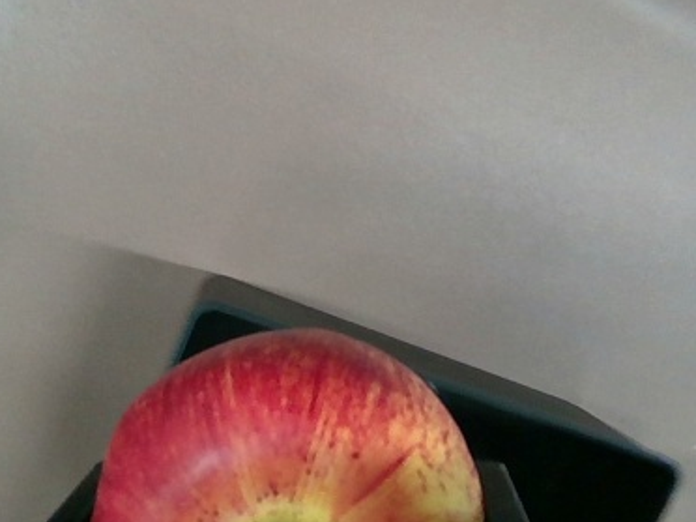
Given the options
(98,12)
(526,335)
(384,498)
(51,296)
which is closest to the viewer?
(384,498)

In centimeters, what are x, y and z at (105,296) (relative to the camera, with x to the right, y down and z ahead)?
(-15.6, 2.3, 46.5)

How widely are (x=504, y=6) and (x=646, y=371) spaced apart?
293mm

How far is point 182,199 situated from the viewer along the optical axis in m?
0.46

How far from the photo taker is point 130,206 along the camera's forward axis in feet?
1.49

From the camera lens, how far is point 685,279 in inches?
21.33

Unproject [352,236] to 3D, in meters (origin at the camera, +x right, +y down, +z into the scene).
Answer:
(0.003, -0.017, 0.486)

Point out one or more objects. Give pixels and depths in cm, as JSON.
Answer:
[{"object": "apple", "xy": [292, 511], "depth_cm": 11.6}]

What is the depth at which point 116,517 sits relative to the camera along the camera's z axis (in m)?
0.12

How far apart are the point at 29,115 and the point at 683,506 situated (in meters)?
0.57

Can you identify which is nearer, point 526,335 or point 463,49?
point 463,49

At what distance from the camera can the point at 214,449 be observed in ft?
0.38

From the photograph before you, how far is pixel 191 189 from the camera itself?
45.9cm

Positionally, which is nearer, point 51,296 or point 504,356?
point 51,296

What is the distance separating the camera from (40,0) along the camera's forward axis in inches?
16.40

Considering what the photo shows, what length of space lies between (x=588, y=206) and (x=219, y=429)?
443 millimetres

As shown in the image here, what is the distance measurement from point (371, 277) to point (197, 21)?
0.20m

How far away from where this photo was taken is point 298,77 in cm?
45.4
